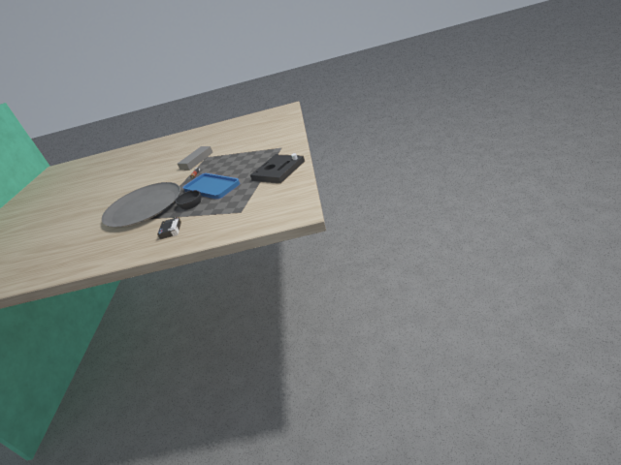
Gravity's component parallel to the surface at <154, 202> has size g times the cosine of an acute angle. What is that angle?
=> 90°
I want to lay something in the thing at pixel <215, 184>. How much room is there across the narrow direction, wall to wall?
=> 3 in
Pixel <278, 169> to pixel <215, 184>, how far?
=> 8 in
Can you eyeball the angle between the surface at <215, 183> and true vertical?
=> 89°
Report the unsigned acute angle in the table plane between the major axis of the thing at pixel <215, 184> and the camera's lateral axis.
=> 36°
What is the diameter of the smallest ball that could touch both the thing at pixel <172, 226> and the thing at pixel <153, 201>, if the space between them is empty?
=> 2 in
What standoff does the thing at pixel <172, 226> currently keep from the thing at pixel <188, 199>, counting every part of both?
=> 2 in
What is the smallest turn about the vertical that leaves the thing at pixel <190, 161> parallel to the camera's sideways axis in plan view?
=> 63°
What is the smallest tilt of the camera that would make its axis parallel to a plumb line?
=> 55°
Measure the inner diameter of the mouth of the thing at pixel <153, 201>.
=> 9 in
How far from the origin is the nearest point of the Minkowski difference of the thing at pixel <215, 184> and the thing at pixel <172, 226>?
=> 4 in
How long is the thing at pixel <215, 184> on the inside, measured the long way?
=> 6 in
